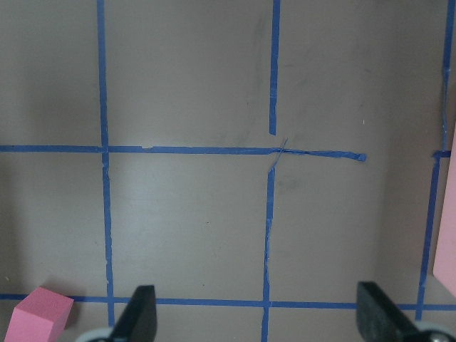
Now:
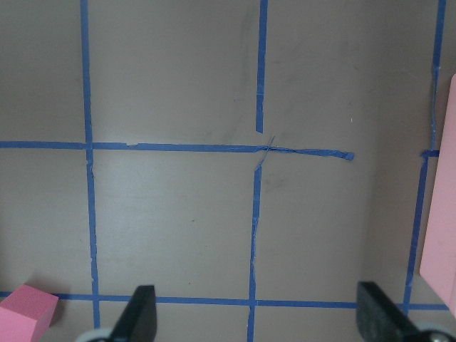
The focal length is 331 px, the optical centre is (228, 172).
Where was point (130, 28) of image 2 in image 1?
[146, 33]
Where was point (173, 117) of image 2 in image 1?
[187, 121]
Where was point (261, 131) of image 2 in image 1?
[274, 133]
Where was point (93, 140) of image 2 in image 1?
[109, 144]
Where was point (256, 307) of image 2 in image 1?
[270, 308]
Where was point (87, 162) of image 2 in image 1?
[103, 165]
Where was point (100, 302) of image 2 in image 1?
[115, 304]
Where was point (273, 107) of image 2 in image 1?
[286, 110]
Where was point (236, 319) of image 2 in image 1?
[250, 321]
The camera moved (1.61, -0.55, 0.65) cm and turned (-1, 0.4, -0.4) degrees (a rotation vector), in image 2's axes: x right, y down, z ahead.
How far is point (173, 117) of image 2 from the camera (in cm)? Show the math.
Match in image 1: (187, 121)
Lens distortion: small
With the camera's turn undone = (187, 121) rotated by (1, -0.4, 0.4) degrees = (185, 115)
Parallax in x = 185 - 173 = 12 px
Pixels from centre = 185 - 228 = -43 px
Depth = (focal length * move right - pixels from centre * move ahead) / parallax = (331 * 1.61 - (-43) * 0.65) / 12 = (532.91 - (-27.95)) / 12 = 560.86 / 12 = 46.7 cm
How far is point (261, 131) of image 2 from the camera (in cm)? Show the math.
Match in image 1: (274, 133)
Lens distortion: small
With the camera's turn undone = (274, 133) rotated by (1, -0.4, 0.4) degrees = (272, 127)
Parallax in x = 272 - 261 = 11 px
Pixels from centre = 272 - 228 = 44 px
Depth = (focal length * move right - pixels from centre * move ahead) / parallax = (331 * 1.61 - 44 * 0.65) / 11 = (532.91 - 28.6) / 11 = 504.31 / 11 = 45.8 cm
